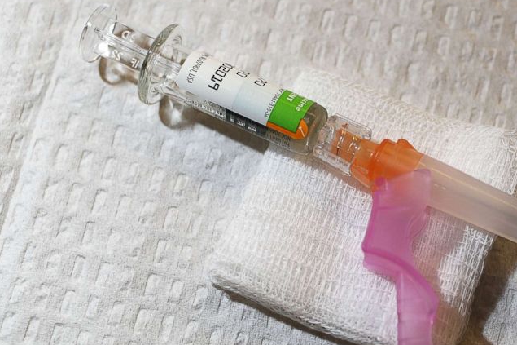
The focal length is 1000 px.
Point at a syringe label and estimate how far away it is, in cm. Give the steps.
Position in the image: (242, 93)
Endpoints: (181, 67), (302, 119)
Size in pixels = sqrt((302 - 181)^2 + (119 - 67)^2) = 132 px
Real size ≈ 2.7 cm
Distance from the camera = focal length * real size / size in pixels = 1000 * 2.7 / 132 = 20.5 cm
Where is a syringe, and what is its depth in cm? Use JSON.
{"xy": [328, 135], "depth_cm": 21.0}
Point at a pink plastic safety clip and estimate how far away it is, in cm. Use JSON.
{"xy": [409, 289], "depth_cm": 20.1}
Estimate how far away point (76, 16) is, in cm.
22.9
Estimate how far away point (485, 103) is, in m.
0.228
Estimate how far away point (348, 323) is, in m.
0.205
